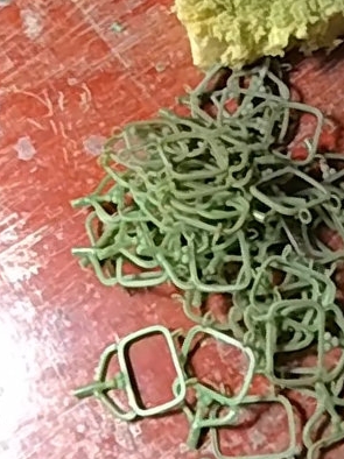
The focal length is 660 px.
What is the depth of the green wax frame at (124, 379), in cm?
22.9
